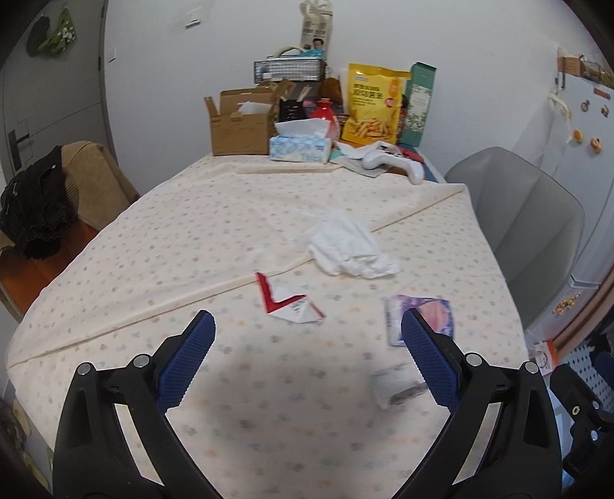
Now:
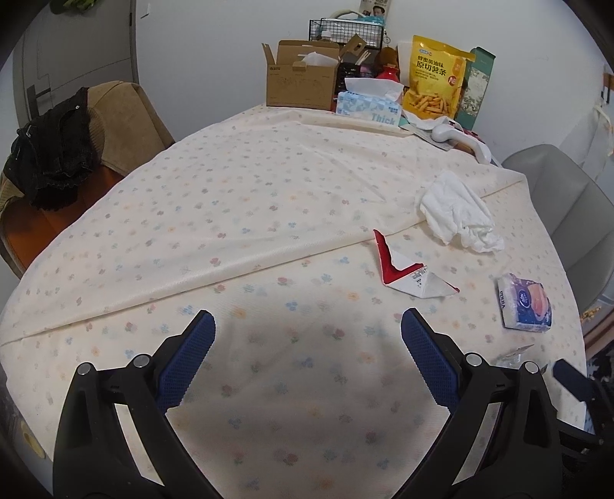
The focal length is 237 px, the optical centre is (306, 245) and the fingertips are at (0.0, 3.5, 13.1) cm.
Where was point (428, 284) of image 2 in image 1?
[305, 312]
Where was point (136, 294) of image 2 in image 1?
[106, 325]
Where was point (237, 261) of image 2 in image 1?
[166, 301]
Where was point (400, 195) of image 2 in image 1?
[302, 235]
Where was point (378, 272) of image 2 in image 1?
[263, 304]
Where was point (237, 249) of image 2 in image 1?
[168, 292]
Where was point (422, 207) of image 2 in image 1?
[311, 246]
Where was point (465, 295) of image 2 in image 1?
[345, 318]
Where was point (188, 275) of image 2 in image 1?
[136, 311]
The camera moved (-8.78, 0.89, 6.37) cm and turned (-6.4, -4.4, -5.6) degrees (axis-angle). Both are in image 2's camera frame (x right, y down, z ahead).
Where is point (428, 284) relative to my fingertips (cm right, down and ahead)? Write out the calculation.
Same point in image 1: (305, 312)
Lens distortion: too large to triangulate
Depth by eye ≈ 17.6 cm
Right of the camera ≈ 10.1 cm
Down from the camera ≈ 3.2 cm
From the fingertips = (right, down, depth) - fingertips = (10.1, 3.2, 17.6) - (0.0, 3.5, 13.1) = (10.1, -0.3, 4.5) cm
Is that point where the fingertips would close? no
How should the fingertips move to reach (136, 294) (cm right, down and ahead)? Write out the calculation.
Same point in image 1: (106, 325)
Lens distortion: too large to triangulate
Depth by eye ≈ 13.6 cm
Right of the camera ≈ -12.3 cm
Down from the camera ≈ 3.6 cm
From the fingertips = (right, down, depth) - fingertips = (-12.3, 3.6, 13.6) - (0.0, 3.5, 13.1) = (-12.3, 0.1, 0.5) cm
Is that point where the fingertips would close? no
